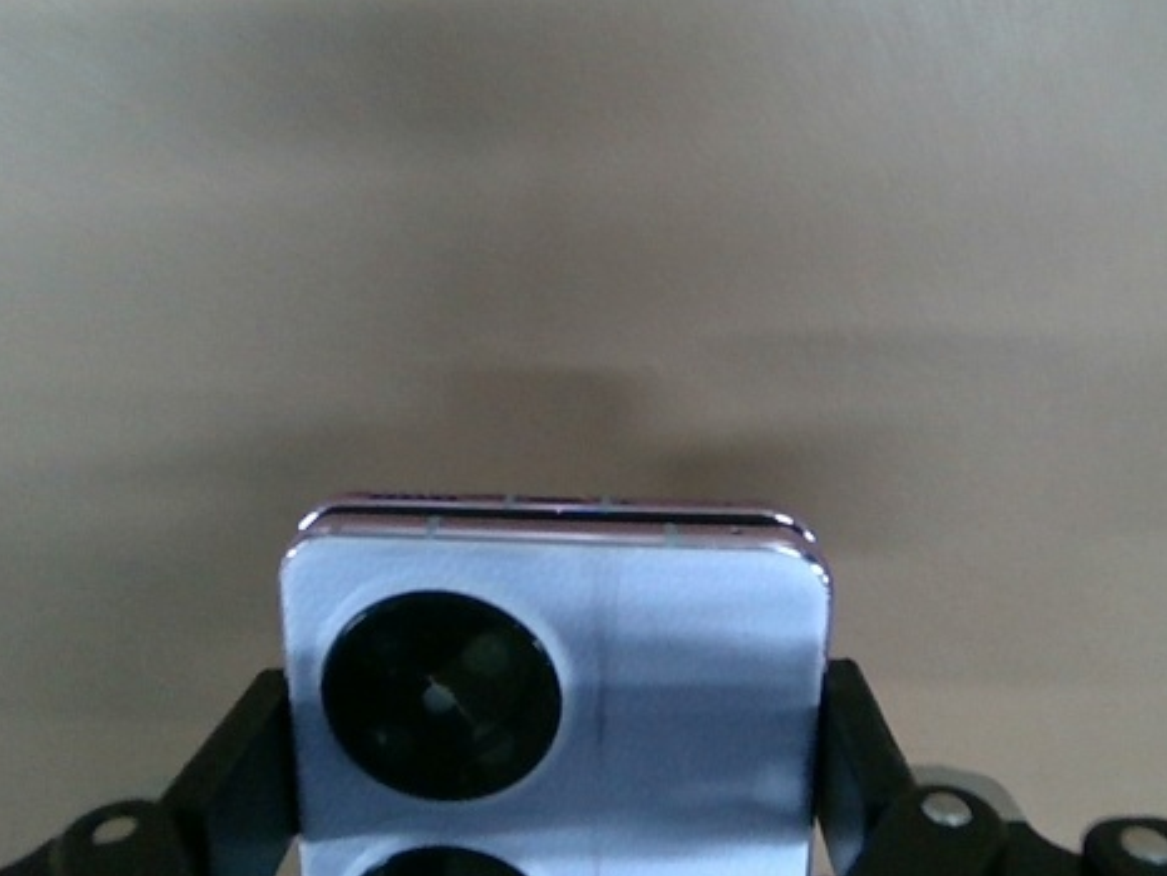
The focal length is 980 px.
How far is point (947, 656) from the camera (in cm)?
22.9
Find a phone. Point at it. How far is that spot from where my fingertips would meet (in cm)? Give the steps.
Where the fingertips would meet: at (559, 691), depth ~ 16.4 cm
Phone: at (553, 699), depth ~ 12.9 cm
Ahead = object depth - fingertip depth = 12.9 - 16.4 = -3.5 cm
Right of the fingertips ~ 0.1 cm
Down from the fingertips ~ -1.2 cm
Total distance = sqrt(ahead**2 + right**2 + down**2) = sqrt((-3.5)**2 + 0.1**2 + (-1.2)**2) = 3.7 cm
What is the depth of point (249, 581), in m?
0.233
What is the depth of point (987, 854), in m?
0.101
